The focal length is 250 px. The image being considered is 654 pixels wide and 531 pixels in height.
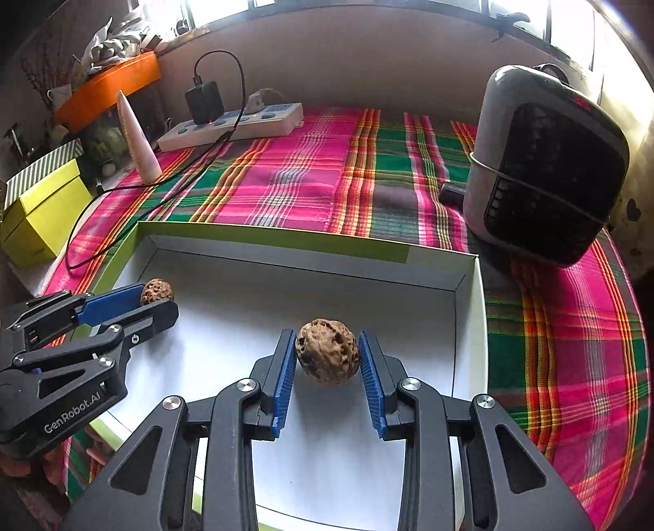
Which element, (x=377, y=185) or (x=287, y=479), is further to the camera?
(x=377, y=185)

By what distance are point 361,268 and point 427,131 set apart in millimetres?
263

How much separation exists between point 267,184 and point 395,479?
243 millimetres

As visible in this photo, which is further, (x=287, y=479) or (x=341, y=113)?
(x=341, y=113)

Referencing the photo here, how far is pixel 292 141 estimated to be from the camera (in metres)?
0.277

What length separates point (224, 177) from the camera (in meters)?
0.240

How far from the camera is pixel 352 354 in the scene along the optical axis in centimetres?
10.6

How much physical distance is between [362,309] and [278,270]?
0.059 metres

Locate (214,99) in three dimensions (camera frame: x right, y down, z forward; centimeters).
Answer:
(-17.4, -27.3, 29.5)

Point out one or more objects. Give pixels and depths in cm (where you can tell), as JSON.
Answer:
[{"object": "grey heater", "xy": [548, 163]}, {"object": "pitted walnut", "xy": [327, 356], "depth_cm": 10.0}, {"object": "yellow-green box", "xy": [45, 216]}]

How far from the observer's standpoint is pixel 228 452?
4.7 cm

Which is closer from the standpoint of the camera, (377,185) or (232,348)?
(232,348)

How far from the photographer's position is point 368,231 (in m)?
0.176

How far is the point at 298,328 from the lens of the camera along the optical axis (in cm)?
13.7

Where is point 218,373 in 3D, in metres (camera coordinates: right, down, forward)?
(-0.060, 0.056, 0.124)

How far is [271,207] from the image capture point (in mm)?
201

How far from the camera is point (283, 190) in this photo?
214 millimetres

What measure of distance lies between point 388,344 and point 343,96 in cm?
41.6
